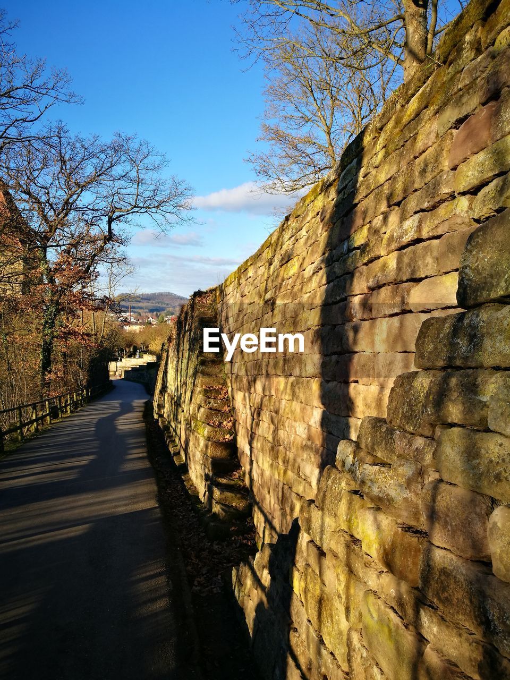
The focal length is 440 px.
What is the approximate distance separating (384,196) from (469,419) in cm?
202

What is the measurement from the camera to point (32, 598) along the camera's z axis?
4.93 meters

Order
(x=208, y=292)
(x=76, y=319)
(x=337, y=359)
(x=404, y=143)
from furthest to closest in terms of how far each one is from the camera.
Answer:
(x=76, y=319), (x=208, y=292), (x=337, y=359), (x=404, y=143)

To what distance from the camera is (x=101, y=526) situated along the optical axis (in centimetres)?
700

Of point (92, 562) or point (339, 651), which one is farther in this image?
point (92, 562)

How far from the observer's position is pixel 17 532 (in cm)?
669

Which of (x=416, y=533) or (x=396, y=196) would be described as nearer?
(x=416, y=533)

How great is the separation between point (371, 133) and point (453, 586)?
3190mm

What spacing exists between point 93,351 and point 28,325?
371 inches

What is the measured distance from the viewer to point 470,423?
166 centimetres

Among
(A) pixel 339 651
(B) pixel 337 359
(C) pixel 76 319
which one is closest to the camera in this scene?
(A) pixel 339 651

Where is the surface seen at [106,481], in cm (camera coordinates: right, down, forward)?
(-323, 307, 956)

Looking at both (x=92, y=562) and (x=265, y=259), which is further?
(x=265, y=259)

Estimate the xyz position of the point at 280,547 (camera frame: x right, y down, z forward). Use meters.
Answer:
(0.21, 1.71, 3.62)

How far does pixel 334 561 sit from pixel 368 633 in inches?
19.5

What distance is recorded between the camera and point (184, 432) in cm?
1136

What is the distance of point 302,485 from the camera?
4719 millimetres

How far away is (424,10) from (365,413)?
20.6 feet

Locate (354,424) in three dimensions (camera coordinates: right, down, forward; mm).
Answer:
(807, 687, 3561)

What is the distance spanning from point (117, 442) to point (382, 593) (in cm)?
1325

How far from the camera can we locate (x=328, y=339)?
4.12m

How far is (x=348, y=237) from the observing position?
3.80m

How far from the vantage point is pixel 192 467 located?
9.84 meters
